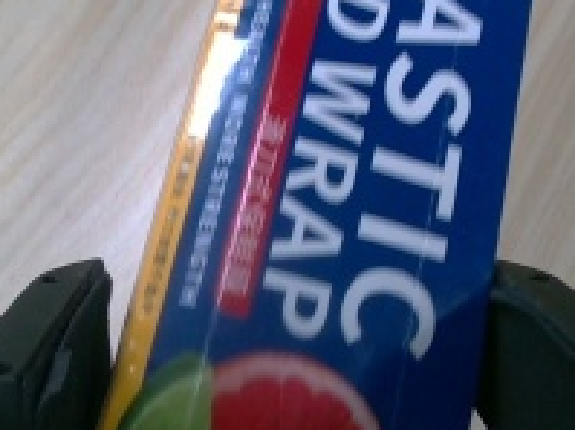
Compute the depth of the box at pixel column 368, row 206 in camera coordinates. Roughly 78 mm.
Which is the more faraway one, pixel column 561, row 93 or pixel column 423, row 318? Looks like pixel column 561, row 93.
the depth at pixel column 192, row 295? Close to 72 mm.
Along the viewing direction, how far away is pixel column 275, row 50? 81 mm, roughly.
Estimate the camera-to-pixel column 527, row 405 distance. I'd say 80 mm.
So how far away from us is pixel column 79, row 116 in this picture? It's roughly 142 mm from the lens.
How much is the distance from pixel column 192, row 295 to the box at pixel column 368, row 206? It's about 24 mm.
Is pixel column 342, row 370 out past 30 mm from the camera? yes
